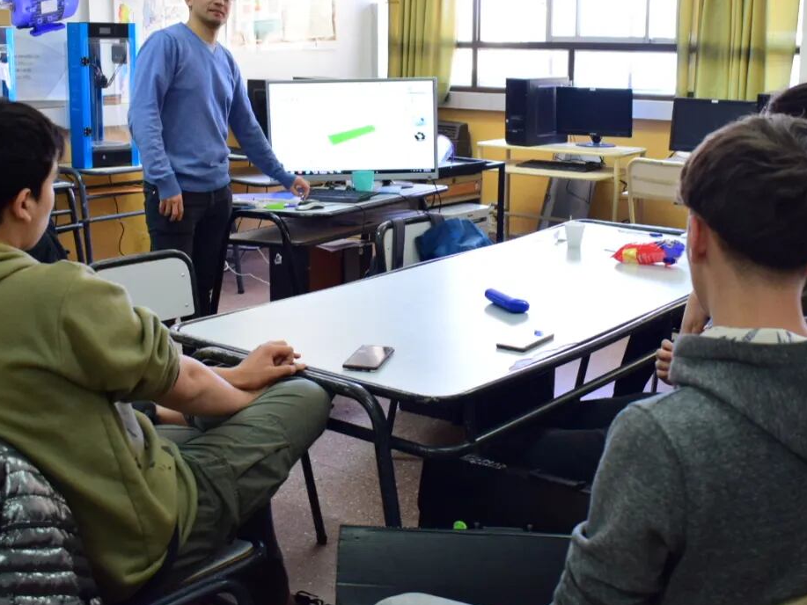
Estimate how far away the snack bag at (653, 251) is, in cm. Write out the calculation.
Edge pixels: (614, 252), (684, 252)
Actual size: about 20.9 cm
Apparent size = 684 - 614 = 70 px
Focal length: about 1010 px
Depth = focal length * actual size / apparent size = 1010 * 20.9 / 70 = 301.6 cm
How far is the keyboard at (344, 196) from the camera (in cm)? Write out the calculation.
Edge pixels: (308, 195), (373, 195)
Actual size: about 26.7 cm
Apparent size = 373 - 308 = 65 px
Depth = focal length * actual size / apparent size = 1010 * 26.7 / 65 = 414.9 cm
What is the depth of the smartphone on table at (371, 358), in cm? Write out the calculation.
Edge pixels: (342, 367), (393, 348)
Actual size: about 10.8 cm
Apparent size = sqrt((393 - 342)^2 + (367 - 348)^2) = 54 px
Depth = focal length * actual size / apparent size = 1010 * 10.8 / 54 = 202.0 cm
